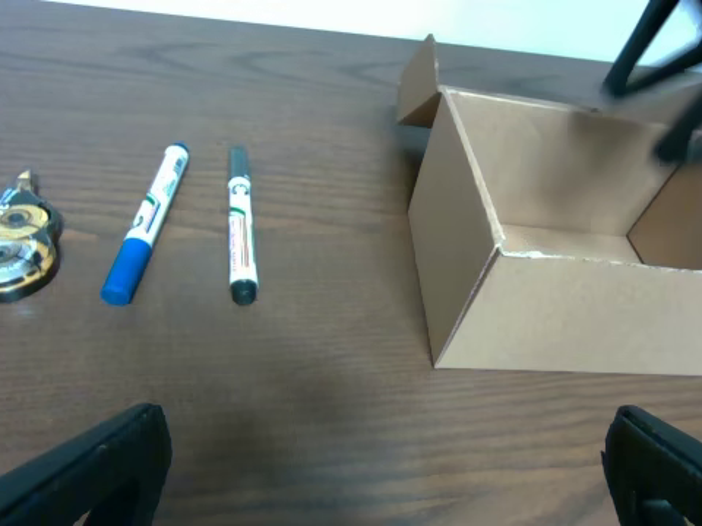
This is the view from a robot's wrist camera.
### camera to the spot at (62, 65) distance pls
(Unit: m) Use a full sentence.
The distance from the camera to the spot at (62, 65) is 0.424 m.

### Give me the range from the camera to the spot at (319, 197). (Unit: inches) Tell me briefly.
The spot at (319, 197) sits 13.9 in from the camera.

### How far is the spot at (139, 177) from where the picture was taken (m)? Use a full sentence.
The estimated depth of the spot at (139, 177) from the camera is 0.339 m.

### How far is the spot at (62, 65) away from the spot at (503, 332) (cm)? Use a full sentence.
The vector from the spot at (62, 65) to the spot at (503, 332) has a length of 42.8 cm.

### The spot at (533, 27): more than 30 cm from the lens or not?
yes

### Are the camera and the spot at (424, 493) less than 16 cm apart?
no

